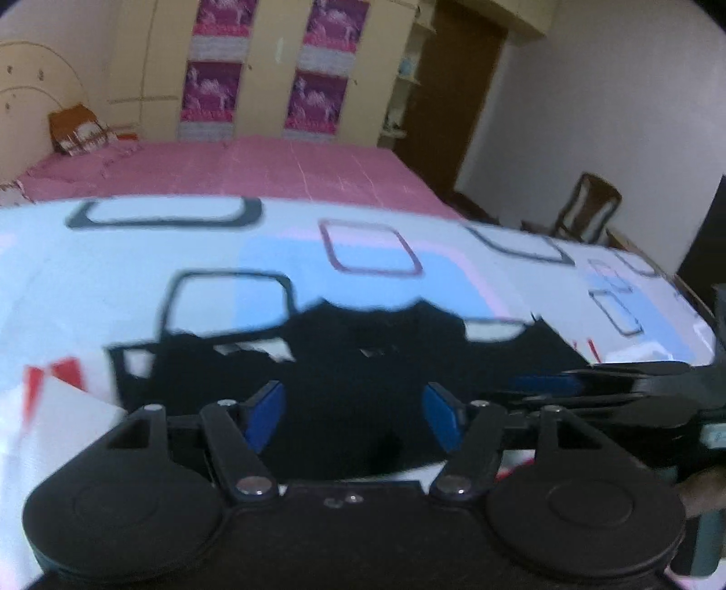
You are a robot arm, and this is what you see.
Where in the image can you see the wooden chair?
(590, 209)
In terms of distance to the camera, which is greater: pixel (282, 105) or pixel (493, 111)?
Pixel (493, 111).
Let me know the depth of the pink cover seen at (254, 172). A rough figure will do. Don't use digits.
Four feet.
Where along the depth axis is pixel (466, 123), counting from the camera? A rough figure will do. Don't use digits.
Nine feet.
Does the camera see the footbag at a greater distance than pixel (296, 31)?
Can't see any footbag.
